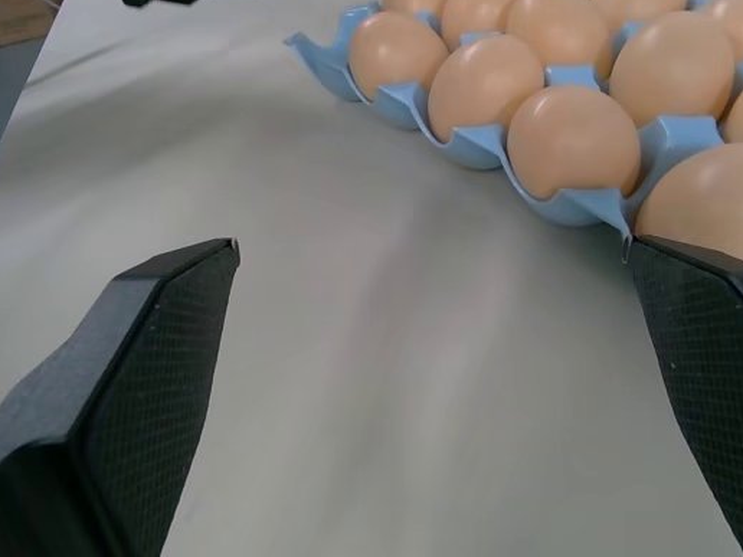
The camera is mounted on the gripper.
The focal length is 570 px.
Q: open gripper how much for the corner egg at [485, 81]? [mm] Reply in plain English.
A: The breadth of the corner egg at [485, 81] is about 43 mm.
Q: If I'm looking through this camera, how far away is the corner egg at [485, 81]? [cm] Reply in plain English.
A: The camera is separated from the corner egg at [485, 81] by 20 cm.
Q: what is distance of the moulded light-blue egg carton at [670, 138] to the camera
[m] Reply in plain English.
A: Measured from the camera, the moulded light-blue egg carton at [670, 138] is 0.18 m away.
